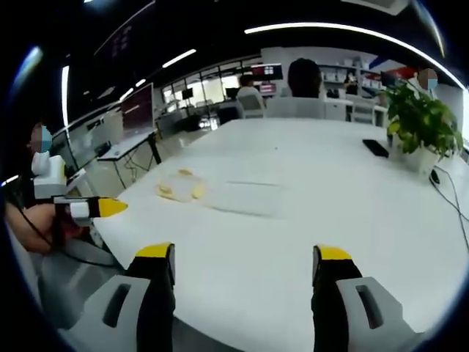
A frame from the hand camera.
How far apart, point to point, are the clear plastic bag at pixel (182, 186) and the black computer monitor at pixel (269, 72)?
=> 3.242 m
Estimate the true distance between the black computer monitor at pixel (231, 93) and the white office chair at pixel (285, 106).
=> 4.237 m
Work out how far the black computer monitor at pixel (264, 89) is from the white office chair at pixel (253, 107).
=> 0.952 m
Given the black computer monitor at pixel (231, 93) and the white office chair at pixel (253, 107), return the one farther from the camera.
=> The black computer monitor
